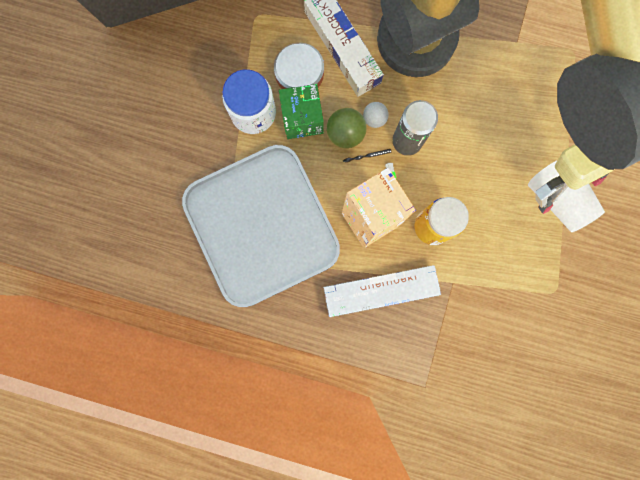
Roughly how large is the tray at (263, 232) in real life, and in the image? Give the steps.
Real span ≈ 22.9 cm
Opposite edges: (231, 164), (289, 287)
Apparent span = √((289 − 231)² + (287 − 164)²) = 136 px
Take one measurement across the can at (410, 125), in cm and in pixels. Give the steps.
Real span ≈ 4.9 cm
Opposite edges: (400, 120), (429, 135)
Apparent span = √((429 − 400)² + (135 − 120)²) = 33 px
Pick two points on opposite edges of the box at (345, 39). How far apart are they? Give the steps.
Real span ≈ 5.4 cm
Opposite edges: (329, 50), (356, 33)
Apparent span = √((356 − 329)² + (50 − 33)²) = 32 px
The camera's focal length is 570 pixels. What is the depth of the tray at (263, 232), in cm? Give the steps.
Depth = focal length × real span / apparent span = 570 × 22.9 / 136 = 96.0 cm
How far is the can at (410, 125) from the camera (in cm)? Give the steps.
Depth = focal length × real span / apparent span = 570 × 4.9 / 33 = 84.6 cm
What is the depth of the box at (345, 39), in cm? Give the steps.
Depth = focal length × real span / apparent span = 570 × 5.4 / 32 = 96.2 cm
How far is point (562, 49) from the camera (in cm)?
99.9
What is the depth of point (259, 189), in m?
0.971
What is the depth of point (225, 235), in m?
0.963
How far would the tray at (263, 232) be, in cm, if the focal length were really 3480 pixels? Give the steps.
Depth = focal length × real span / apparent span = 3480 × 22.9 / 136 = 586.0 cm
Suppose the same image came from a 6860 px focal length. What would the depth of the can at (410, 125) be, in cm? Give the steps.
Depth = focal length × real span / apparent span = 6860 × 4.9 / 33 = 1018.6 cm
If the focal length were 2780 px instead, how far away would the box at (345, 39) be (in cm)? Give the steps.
Depth = focal length × real span / apparent span = 2780 × 5.4 / 32 = 469.1 cm
